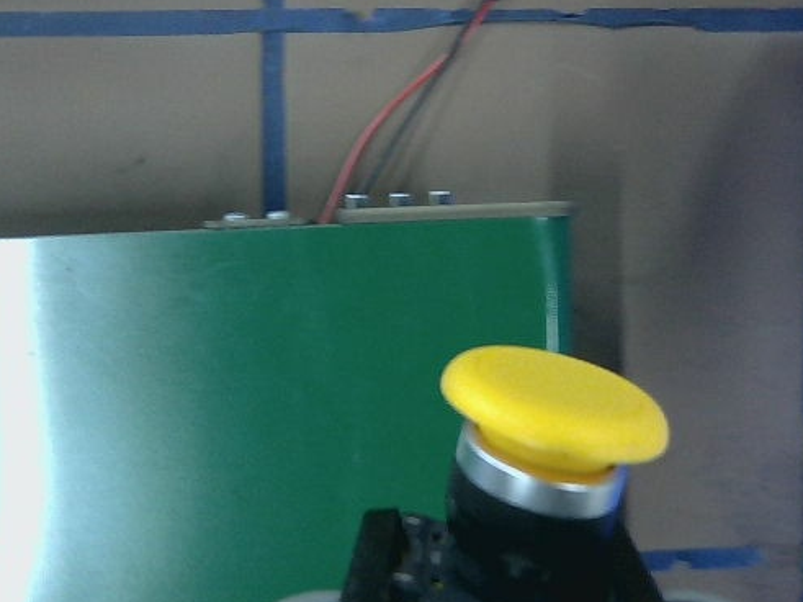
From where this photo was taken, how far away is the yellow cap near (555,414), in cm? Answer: 13.1 cm
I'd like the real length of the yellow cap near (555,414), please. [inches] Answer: 1.7 in
